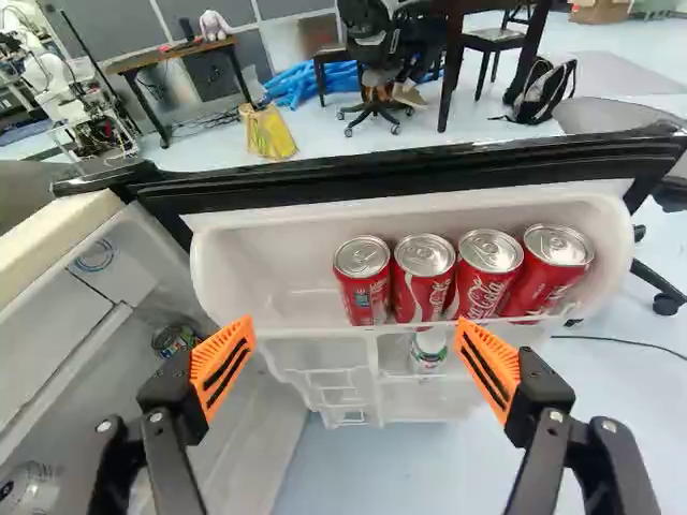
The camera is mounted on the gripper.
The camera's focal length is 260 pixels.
Estimate how far from the lens the end can at pixel (363,282) is. Answer in meters. Answer in JSON.
Answer: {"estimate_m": 0.23}
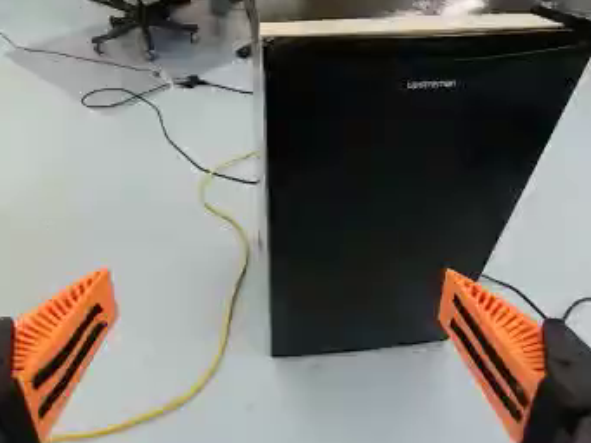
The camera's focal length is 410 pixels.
Estimate how far from the lens the black fridge at pixel (418,177) is. Answer in meters. Answer in JSON.
Answer: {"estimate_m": 0.70}
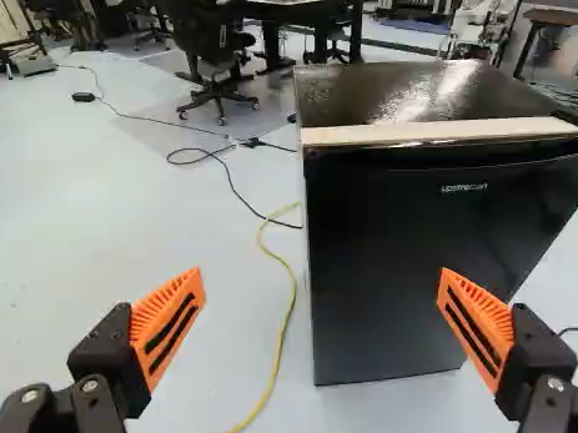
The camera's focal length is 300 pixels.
Estimate how far from the lens the pale strip at pixel (446,130) is. Answer in meters. Answer in JSON.
Answer: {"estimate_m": 0.42}
